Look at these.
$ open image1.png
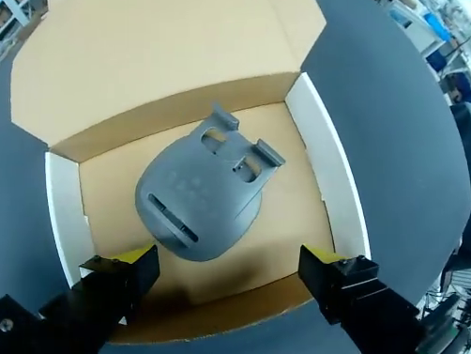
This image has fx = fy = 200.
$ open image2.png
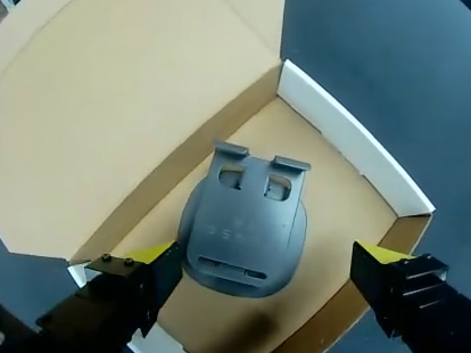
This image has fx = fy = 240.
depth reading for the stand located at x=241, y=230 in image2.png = 14.6 cm
